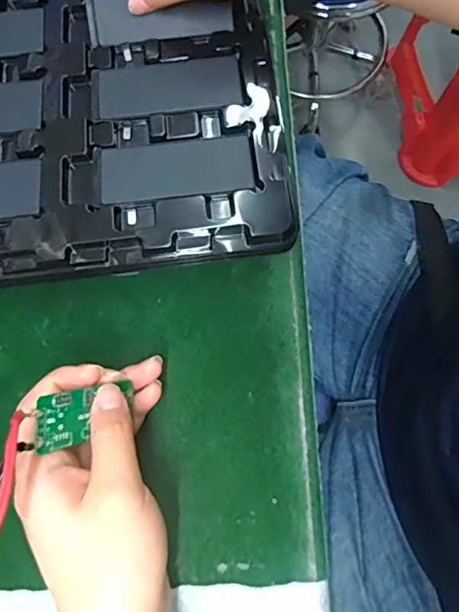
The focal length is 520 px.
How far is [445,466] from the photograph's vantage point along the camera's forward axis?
32.6cm

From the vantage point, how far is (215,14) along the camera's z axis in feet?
1.042

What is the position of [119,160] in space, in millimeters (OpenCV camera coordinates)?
(-67, -89, 307)

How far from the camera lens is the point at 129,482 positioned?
0.785 feet

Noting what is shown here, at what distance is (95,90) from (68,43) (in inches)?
1.64

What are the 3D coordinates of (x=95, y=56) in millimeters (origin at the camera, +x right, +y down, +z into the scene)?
(-89, -165, 321)

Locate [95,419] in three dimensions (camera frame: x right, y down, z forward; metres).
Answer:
(-0.062, 0.051, 0.256)

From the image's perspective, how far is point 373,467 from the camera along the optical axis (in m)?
0.497

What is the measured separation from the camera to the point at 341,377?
0.547 meters

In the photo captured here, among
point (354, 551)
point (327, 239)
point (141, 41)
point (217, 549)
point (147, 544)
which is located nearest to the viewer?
point (147, 544)

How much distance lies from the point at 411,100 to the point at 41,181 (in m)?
0.971

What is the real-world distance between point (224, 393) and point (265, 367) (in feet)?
0.091

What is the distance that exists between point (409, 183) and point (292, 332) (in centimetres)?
90.8

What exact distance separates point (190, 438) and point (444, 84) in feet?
2.965

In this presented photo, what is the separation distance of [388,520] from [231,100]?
382 millimetres

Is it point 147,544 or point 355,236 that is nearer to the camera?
point 147,544

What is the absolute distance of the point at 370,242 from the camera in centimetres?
53.6

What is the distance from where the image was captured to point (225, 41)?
31.8cm

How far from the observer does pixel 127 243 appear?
0.297m

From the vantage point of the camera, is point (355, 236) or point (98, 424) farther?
point (355, 236)

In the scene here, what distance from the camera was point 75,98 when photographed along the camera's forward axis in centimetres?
31.4

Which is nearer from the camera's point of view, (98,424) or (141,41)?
(98,424)

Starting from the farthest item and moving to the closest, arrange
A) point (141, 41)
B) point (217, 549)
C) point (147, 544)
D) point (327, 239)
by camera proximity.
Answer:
point (327, 239)
point (141, 41)
point (217, 549)
point (147, 544)
